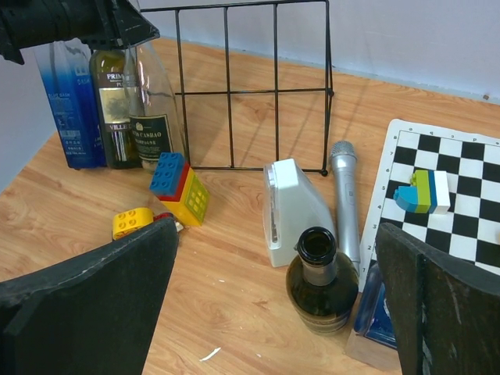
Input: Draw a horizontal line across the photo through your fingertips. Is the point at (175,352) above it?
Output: no
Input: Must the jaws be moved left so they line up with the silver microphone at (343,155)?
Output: no
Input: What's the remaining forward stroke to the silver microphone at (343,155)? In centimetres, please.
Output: 32.3 cm
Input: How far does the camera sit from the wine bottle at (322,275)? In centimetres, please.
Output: 26.8 cm
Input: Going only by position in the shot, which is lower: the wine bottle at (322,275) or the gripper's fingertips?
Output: the wine bottle at (322,275)
